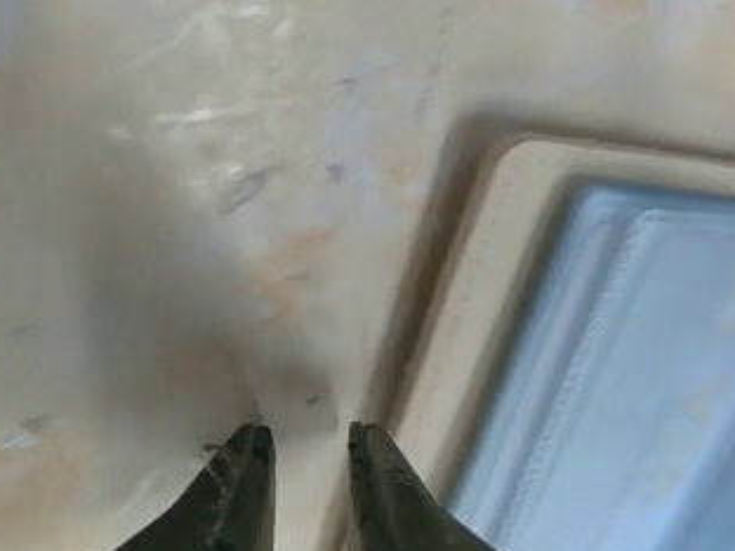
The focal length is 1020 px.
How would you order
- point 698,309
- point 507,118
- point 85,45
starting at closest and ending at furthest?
point 85,45, point 507,118, point 698,309

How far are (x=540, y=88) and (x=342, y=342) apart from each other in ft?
0.15

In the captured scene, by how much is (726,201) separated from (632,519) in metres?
0.06

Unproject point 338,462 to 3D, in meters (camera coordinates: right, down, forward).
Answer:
(-0.005, 0.030, 0.160)

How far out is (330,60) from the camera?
0.422 ft

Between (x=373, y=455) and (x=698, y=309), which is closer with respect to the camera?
(x=373, y=455)

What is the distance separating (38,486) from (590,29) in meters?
0.10

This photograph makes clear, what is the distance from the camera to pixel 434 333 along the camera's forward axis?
0.16 metres

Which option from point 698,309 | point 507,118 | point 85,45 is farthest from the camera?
point 698,309

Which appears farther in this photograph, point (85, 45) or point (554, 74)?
point (554, 74)

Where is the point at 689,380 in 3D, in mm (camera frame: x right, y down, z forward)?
(57, 19, 184)

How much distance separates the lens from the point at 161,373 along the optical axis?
0.452 ft

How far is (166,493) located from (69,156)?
5.5 centimetres

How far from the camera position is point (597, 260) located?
162 mm

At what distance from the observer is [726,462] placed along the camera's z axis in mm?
200

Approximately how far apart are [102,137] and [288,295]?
0.04 metres

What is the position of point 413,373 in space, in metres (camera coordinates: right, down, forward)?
(0.007, 0.015, 0.158)

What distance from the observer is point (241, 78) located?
0.12 m

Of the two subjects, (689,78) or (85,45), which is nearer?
(85,45)

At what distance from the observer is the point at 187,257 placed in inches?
5.19

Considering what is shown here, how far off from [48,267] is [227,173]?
0.03 metres

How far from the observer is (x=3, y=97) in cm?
11.2

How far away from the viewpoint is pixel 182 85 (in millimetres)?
121
